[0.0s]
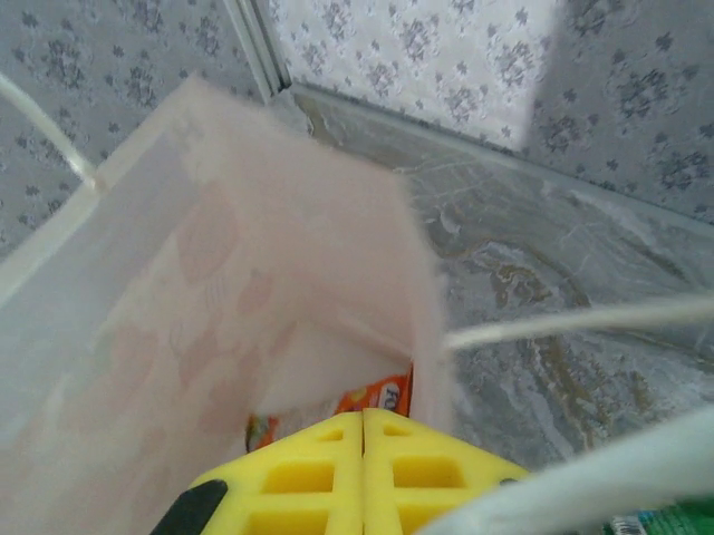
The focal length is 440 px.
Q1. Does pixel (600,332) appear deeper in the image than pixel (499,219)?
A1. no

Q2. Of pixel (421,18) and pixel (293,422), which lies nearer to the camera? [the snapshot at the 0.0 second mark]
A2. pixel (293,422)

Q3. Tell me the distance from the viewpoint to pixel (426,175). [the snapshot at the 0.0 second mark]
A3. around 49.8cm

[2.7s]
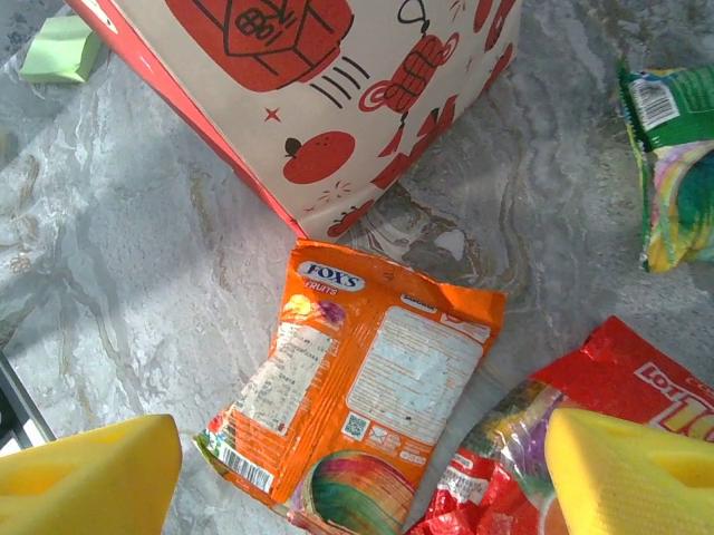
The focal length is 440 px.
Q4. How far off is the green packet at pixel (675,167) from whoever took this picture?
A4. around 23.0cm

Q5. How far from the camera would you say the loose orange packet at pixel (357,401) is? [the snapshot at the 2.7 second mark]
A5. around 23.1cm

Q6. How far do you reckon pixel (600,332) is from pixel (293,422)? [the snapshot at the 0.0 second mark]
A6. around 27.1cm

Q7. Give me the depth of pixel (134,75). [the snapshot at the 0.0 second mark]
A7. around 52.0cm

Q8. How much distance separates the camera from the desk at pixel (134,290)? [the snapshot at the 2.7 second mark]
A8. around 34.2cm

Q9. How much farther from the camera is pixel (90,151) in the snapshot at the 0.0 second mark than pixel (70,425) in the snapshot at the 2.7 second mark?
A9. 20.0cm

